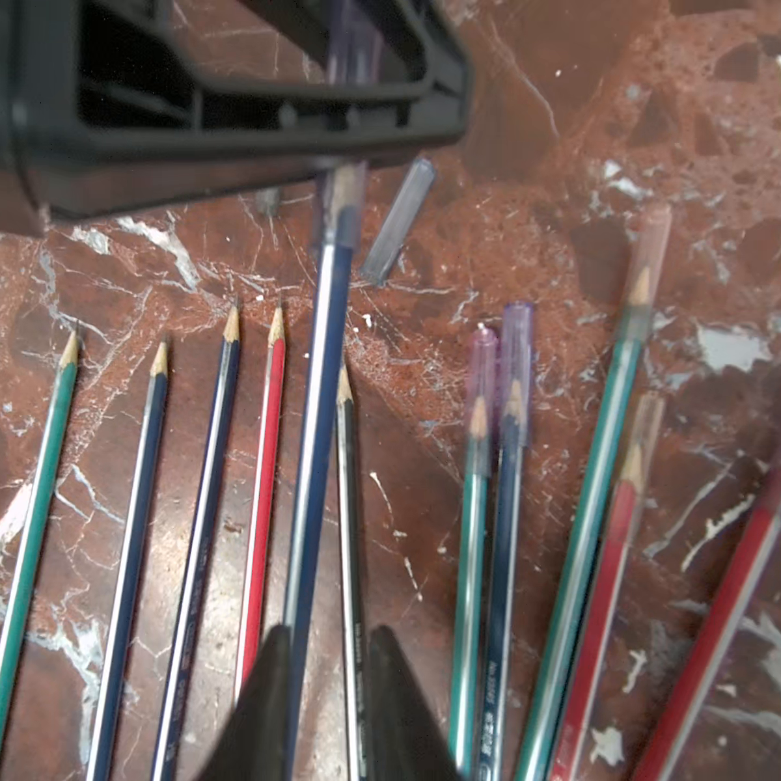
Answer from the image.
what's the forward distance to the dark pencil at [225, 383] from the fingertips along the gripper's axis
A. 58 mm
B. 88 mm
B. 88 mm
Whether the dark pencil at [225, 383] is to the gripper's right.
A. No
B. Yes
A. No
